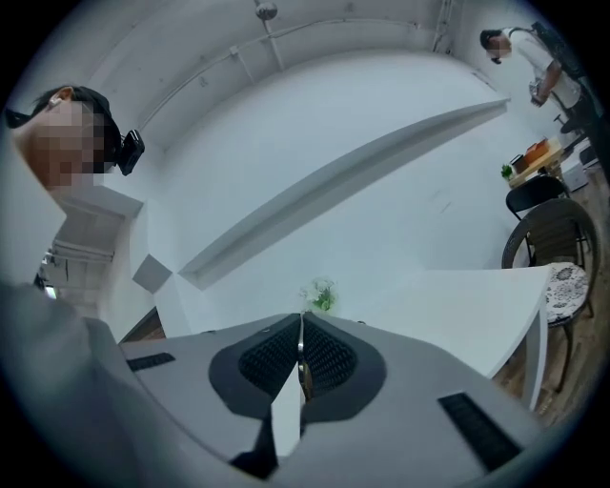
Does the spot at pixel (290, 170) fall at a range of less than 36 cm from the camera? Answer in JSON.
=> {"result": false}
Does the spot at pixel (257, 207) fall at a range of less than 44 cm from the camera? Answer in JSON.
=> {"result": false}
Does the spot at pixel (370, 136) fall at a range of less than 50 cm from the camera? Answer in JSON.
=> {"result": false}
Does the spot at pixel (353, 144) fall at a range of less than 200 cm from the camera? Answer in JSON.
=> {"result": true}
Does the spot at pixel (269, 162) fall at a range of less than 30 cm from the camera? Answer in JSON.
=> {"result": false}
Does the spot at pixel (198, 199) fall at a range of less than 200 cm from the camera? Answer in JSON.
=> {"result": true}
